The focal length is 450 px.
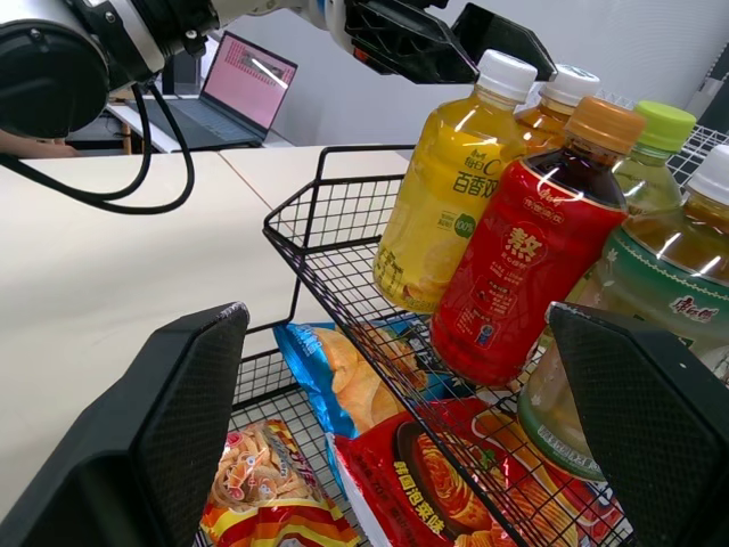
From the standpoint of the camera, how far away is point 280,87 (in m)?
1.16

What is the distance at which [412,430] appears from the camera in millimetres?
298

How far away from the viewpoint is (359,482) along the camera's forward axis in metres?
0.27

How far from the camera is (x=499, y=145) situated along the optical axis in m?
0.21

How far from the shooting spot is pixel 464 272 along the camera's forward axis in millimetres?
225

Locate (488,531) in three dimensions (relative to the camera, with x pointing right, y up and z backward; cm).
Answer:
(6.8, -14.6, -25.2)

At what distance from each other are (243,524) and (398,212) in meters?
0.20

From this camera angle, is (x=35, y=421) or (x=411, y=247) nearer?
(x=411, y=247)

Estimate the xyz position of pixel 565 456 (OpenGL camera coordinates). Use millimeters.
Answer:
(99, -90, -222)

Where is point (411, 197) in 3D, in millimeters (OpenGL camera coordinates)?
(23, 42, -238)

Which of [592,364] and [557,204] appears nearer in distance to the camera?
[592,364]

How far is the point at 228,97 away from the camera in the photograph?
1.24m

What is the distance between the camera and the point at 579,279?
200mm

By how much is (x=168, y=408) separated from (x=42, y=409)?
356 mm

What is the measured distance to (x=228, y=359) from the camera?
8.9 cm

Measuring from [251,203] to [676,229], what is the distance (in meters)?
0.57

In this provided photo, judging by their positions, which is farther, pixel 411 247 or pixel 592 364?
pixel 411 247

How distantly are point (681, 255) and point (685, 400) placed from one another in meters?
0.11

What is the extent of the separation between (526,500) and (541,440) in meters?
0.06

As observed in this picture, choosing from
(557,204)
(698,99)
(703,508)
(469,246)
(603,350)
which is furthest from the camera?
(698,99)

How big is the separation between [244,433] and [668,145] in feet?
0.96

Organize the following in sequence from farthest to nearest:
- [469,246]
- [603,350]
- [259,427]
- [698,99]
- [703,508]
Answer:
[698,99], [259,427], [469,246], [603,350], [703,508]

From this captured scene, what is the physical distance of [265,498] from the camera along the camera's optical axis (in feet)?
0.88
